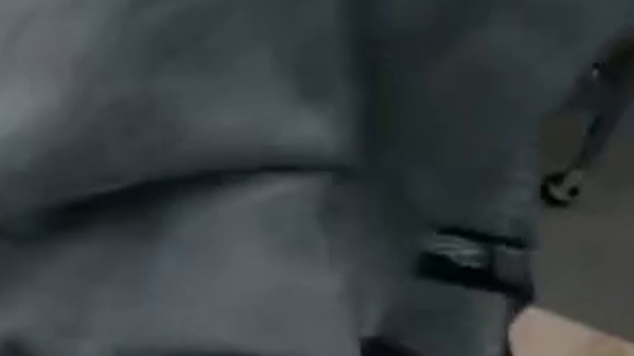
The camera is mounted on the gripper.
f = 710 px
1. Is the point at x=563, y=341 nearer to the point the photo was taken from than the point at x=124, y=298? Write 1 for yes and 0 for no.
0
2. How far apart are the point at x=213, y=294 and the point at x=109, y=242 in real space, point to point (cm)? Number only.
1.5
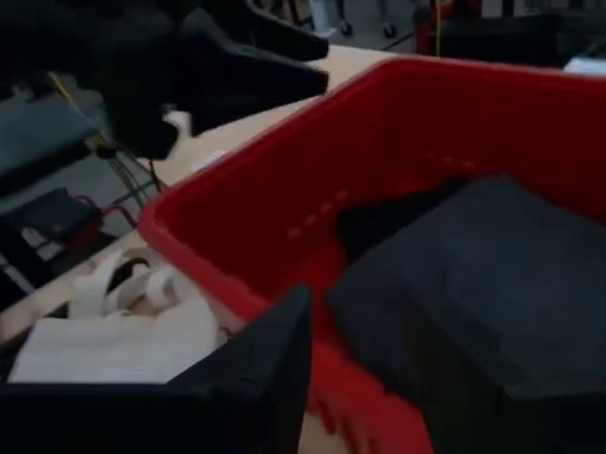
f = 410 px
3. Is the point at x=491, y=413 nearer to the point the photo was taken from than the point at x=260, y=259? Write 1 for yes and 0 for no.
1
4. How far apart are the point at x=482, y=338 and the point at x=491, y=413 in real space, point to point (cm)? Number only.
1.6
